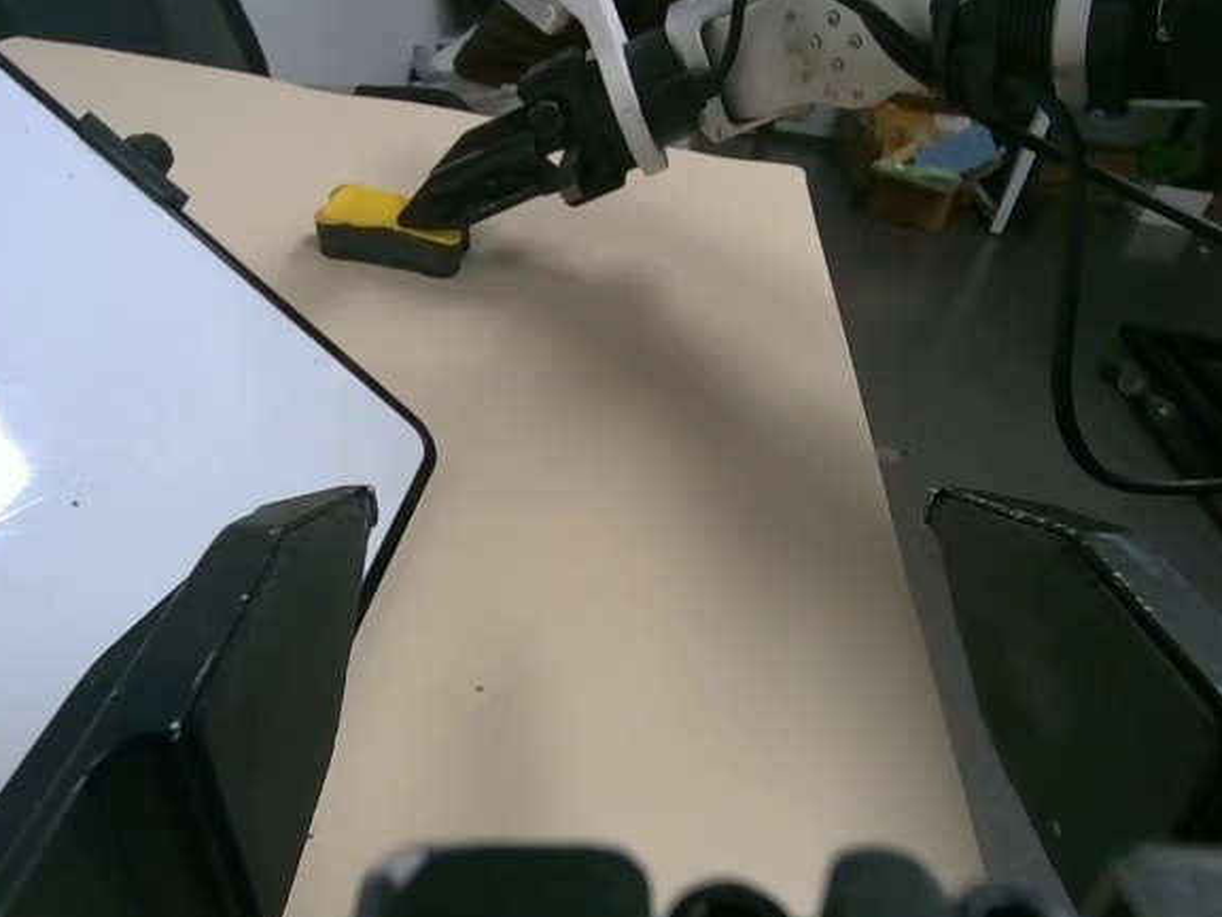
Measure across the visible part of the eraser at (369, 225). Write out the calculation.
Actual span ≈ 7.5 cm
Endpoints: (314, 215), (467, 244)
Apparent span = √((467 − 314)² + (244 − 215)²) = 156 px
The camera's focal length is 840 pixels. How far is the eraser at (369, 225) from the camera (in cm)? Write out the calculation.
Distance = focal length × actual span / apparent span = 840 × 7.5 / 156 = 40.4 cm
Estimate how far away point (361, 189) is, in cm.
42.4
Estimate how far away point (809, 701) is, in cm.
23.6
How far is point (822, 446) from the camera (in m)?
0.34
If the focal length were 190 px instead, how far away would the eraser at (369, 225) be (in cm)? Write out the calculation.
Distance = focal length × actual span / apparent span = 190 × 7.5 / 156 = 9.1 cm
